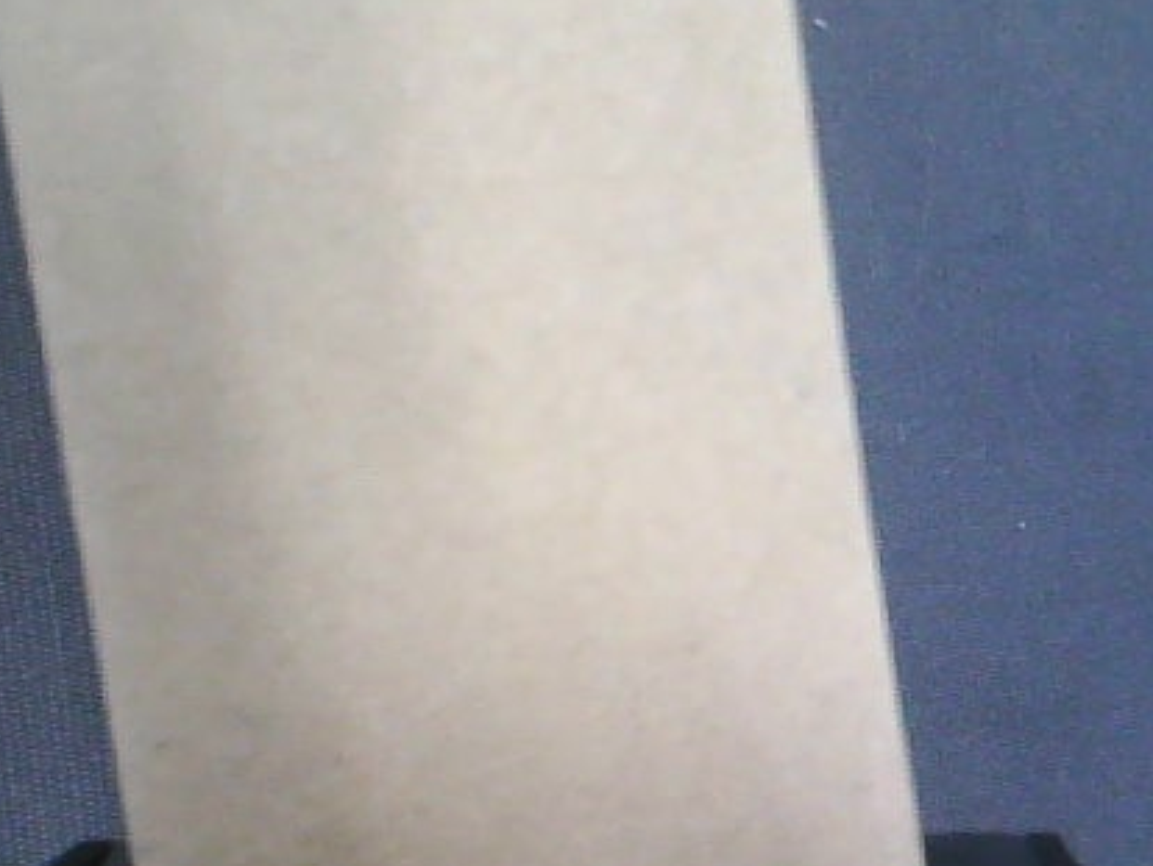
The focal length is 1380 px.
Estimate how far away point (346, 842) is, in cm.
8.5
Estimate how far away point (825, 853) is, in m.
0.086
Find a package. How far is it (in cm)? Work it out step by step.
Position in the image: (466, 544)
Opposite edges: (102, 650), (870, 533)
Apparent span = √((870 - 102)² + (650 - 533)²) = 777 px
True span ≈ 5.0 cm
Distance from the camera = focal length × true span / apparent span = 1380 × 5.0 / 777 = 8.9 cm
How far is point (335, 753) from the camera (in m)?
0.086
